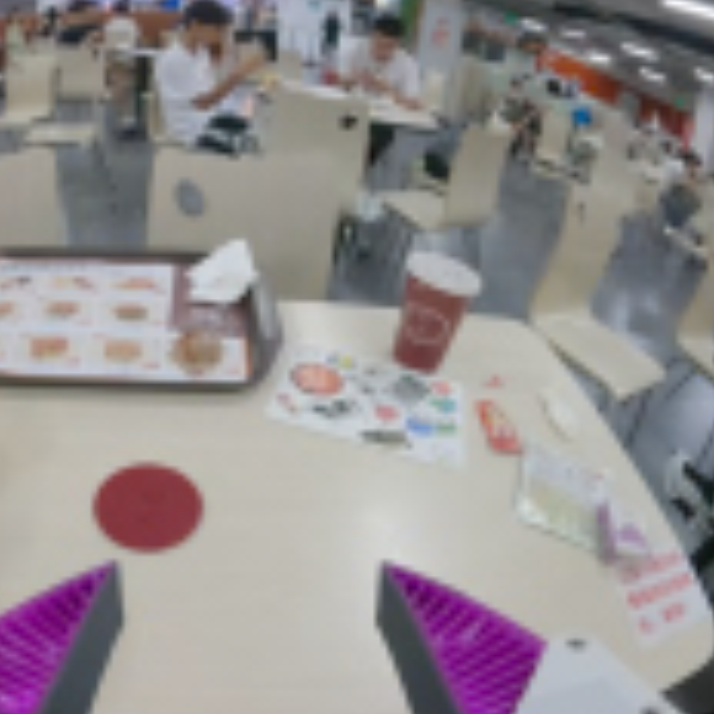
the red round coaster at [150, 501] z-depth (meters):
0.407
real distance the red round coaster at [150, 501] to the red-brown cup at [433, 310] (meters):
0.361
the tray at [83, 316] camera range (meters):
0.575
the point at [630, 323] depth (from camera) (meters):
3.012
far object the person at [187, 70] vs the red-brown cup at [433, 310]:
person
the pale table at [255, 581] distance from lens (meters):
0.375
the point at [58, 76] depth (meters):
3.007
nearest pick (the point at [649, 587], the point at [163, 101]):
point at [649, 587]
